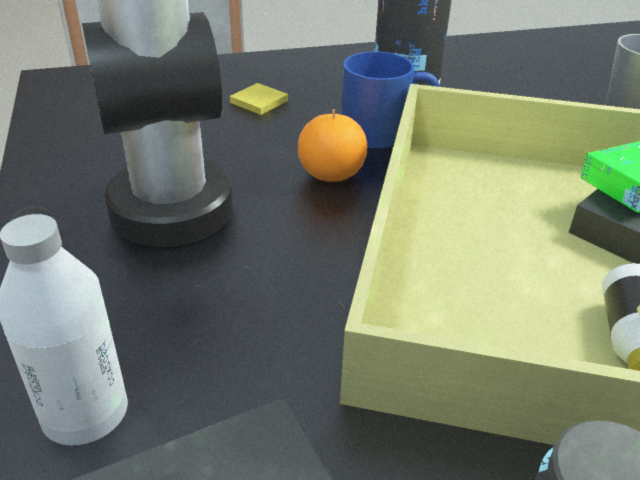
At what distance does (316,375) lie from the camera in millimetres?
494

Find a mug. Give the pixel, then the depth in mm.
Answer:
(378, 94), 730 mm

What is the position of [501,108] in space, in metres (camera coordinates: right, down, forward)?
(0.201, -0.146, 0.723)

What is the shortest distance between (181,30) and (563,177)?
44.0 cm

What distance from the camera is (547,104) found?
0.709 m

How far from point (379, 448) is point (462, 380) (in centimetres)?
7.4

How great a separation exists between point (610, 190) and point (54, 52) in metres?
3.224

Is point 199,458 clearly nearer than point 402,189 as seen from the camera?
Yes

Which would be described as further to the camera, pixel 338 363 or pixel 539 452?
pixel 338 363

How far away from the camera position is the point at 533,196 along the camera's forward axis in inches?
27.21

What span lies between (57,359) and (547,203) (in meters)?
0.502

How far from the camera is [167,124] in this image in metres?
0.561

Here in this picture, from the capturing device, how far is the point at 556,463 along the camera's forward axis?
0.313m

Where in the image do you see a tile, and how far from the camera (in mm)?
(259,98), 850 mm

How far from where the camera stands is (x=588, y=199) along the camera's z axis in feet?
2.057

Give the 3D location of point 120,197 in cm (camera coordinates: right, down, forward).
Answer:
(-18.8, -4.0, 61.5)

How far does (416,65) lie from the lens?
2.611 ft

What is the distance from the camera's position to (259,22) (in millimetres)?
3687
